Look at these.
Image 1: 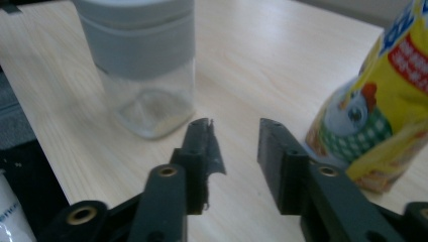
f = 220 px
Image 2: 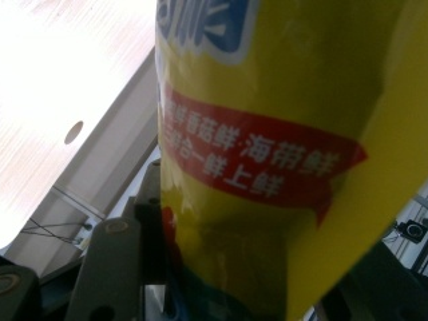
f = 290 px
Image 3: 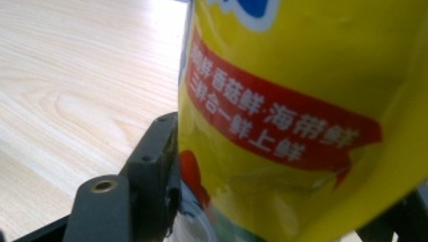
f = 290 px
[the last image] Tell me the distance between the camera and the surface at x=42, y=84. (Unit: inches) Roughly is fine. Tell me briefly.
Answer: Maybe 11in.
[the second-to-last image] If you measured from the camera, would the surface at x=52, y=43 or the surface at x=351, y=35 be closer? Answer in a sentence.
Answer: The closer one is the surface at x=351, y=35.
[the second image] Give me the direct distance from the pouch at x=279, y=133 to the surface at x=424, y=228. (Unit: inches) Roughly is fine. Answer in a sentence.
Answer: That's roughly 131in.
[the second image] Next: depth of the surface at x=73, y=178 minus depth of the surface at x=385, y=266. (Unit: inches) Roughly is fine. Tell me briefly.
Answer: Estimated 49in.
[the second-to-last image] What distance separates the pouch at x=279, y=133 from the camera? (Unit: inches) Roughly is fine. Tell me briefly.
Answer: Depth: 2in.
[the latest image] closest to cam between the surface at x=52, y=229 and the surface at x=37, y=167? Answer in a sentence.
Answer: The surface at x=52, y=229 is closer to the camera.
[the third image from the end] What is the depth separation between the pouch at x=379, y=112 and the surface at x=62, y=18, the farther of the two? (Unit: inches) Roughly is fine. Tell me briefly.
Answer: 11in more distance.
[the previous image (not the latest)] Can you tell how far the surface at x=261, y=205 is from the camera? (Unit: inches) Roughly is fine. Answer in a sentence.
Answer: I'd estimate 2in.
